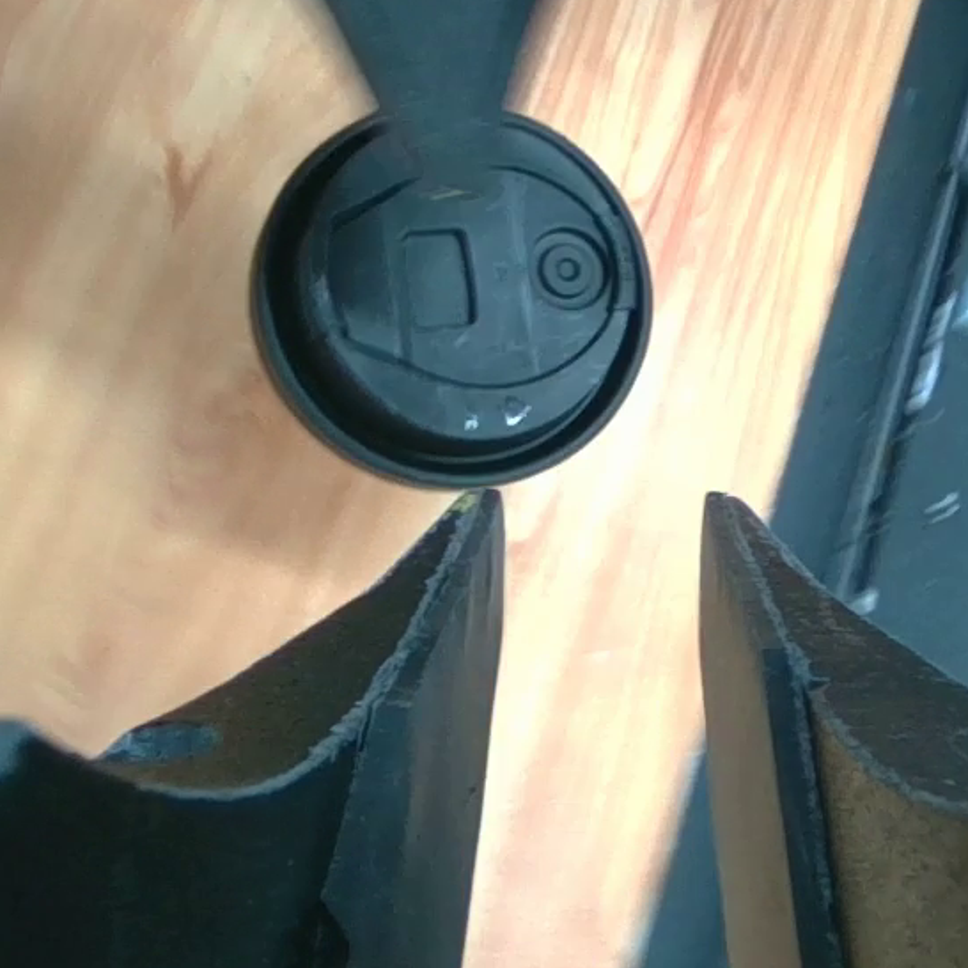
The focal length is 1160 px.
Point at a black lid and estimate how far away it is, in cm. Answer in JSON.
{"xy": [445, 288], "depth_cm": 24.0}
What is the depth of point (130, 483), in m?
0.316
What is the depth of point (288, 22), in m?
0.350
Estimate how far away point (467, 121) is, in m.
0.181
